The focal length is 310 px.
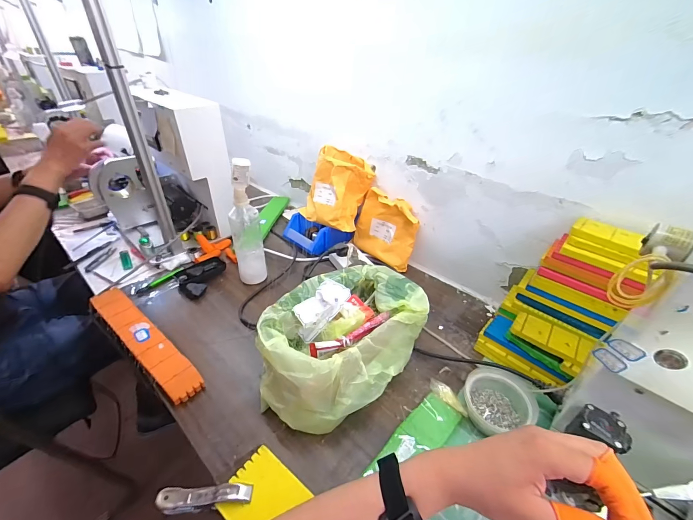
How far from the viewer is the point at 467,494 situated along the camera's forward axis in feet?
0.874

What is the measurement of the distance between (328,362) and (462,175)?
0.451m

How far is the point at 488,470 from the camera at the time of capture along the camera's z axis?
0.263m

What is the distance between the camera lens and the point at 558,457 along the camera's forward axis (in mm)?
256

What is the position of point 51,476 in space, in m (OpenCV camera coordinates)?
(-1.028, 0.753, 1.065)

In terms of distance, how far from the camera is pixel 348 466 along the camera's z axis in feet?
1.360

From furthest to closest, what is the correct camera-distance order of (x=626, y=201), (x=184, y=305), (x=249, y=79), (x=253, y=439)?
(x=249, y=79)
(x=184, y=305)
(x=626, y=201)
(x=253, y=439)

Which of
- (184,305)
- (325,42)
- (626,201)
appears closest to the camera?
(626,201)

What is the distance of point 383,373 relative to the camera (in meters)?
0.475

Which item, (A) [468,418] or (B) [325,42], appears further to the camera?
(B) [325,42]

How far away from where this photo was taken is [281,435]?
0.439m

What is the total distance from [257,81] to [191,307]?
0.912m

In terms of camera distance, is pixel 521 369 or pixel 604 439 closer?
pixel 604 439

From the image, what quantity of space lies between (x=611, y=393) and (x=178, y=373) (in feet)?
2.046

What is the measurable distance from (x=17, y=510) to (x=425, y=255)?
1.479 m

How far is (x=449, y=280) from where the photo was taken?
0.733 metres

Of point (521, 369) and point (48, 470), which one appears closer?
point (521, 369)

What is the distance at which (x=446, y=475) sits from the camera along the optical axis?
27.6 centimetres

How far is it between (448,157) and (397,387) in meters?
0.454

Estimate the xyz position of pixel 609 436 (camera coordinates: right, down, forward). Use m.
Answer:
(0.297, 0.199, 0.346)

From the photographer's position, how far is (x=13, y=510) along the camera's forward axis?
37.66 inches

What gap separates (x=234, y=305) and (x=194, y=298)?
88mm

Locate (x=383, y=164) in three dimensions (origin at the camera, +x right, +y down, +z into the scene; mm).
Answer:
(89, -229, 736)
